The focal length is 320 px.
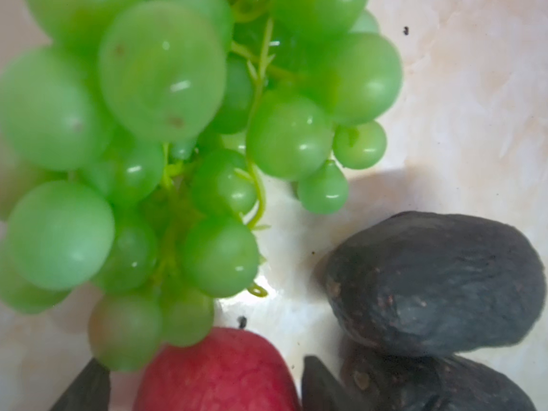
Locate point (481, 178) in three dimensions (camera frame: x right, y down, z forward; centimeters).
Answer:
(11.6, -1.6, 21.8)

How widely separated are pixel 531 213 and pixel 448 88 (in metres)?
0.111

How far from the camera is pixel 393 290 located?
0.124m

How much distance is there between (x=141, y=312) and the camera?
72 mm

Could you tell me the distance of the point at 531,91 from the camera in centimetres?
23.9

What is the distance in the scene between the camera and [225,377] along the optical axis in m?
0.085

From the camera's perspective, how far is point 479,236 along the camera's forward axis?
5.76 inches

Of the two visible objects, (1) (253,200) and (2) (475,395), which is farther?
(2) (475,395)

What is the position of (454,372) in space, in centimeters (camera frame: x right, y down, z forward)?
(7.0, 6.3, 15.3)

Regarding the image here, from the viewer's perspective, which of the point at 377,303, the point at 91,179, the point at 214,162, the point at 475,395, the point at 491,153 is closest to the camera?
the point at 91,179

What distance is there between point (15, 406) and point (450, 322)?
150mm

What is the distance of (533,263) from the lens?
15.3 centimetres

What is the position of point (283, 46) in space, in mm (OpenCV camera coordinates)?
(1, -35, 76)

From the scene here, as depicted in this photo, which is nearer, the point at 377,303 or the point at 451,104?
the point at 377,303

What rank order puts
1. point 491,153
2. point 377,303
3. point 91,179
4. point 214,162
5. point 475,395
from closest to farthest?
point 91,179 → point 214,162 → point 377,303 → point 475,395 → point 491,153

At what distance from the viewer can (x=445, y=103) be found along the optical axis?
7.64 inches

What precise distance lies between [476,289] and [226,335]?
0.095 metres

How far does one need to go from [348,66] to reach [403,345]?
9.9 centimetres

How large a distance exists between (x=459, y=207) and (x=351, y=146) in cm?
11.4

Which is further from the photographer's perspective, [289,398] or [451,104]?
[451,104]

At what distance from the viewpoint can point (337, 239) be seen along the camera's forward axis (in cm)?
16.0

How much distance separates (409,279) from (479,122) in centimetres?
13.0

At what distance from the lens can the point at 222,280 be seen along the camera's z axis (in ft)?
0.247
